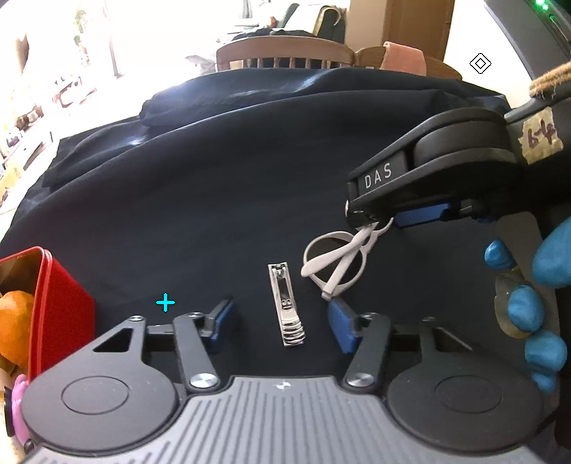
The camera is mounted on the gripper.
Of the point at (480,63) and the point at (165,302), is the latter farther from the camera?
nope

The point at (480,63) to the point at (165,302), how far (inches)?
45.2

